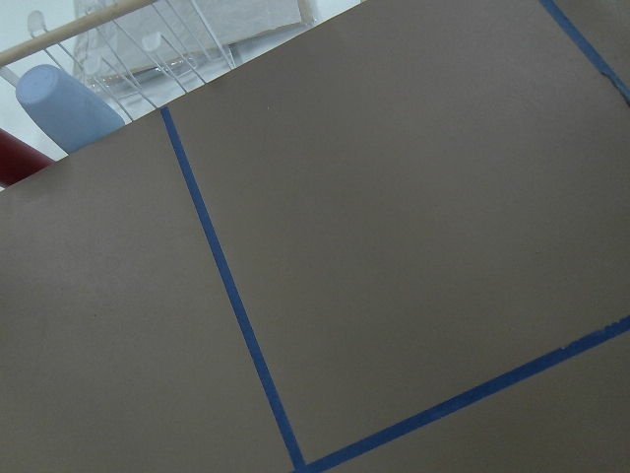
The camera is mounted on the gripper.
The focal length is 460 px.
<question>Depth estimate for the spot at pixel (262, 18), please.</question>
<answer>624 millimeters</answer>
<question>Judging by depth only, is the spot at pixel (444, 408) nearer to the viewer than the spot at pixel (53, 121)?</question>
<answer>yep</answer>
<question>From where this photo was taken, how far away is the spot at pixel (420, 250)?</question>
<answer>410 millimeters</answer>
<question>Which sits further from the lens, the spot at pixel (493, 456) or the spot at pixel (102, 355)?</question>
<answer>the spot at pixel (102, 355)</answer>
<question>Estimate the camera's range to the spot at pixel (207, 360).</question>
<answer>422 millimeters</answer>
<question>What's the length of the vector from the spot at pixel (53, 121) to the spot at pixel (262, 18)?</question>
<answer>303 millimeters</answer>
<question>In the actual world, the spot at pixel (420, 250) is how far from the spot at pixel (207, 360)?</question>
<answer>219 millimeters</answer>
<question>Kindly provide the distance between the spot at pixel (102, 355) and the spot at pixel (493, 456).</question>
<answer>360 millimeters</answer>
